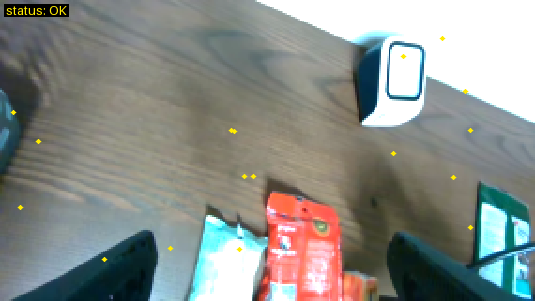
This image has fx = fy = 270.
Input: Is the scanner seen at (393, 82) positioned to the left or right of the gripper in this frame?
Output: right
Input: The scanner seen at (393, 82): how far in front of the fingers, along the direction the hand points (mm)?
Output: 330
